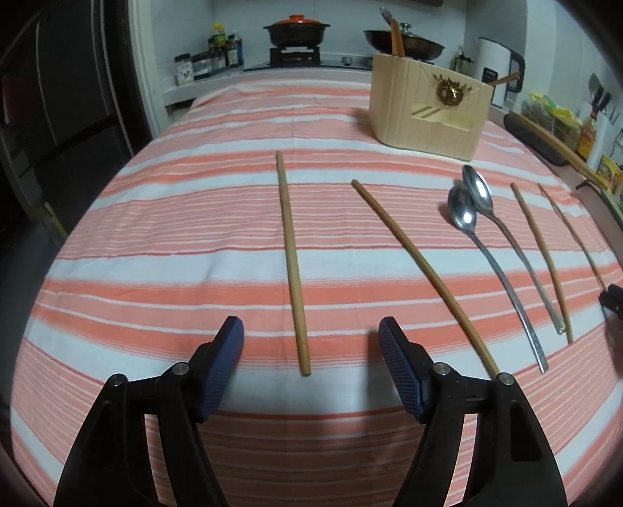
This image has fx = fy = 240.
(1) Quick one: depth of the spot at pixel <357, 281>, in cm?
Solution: Approx. 15.1 cm.
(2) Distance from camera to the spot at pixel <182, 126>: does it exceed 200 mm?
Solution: Yes.
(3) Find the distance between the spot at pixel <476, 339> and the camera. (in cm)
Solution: Approx. 11.7 cm.
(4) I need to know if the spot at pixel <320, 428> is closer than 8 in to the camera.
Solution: Yes.
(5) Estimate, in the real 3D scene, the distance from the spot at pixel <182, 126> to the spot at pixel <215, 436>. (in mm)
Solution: Approx. 500 mm.
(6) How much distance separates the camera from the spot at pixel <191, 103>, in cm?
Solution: Approx. 57.4 cm.
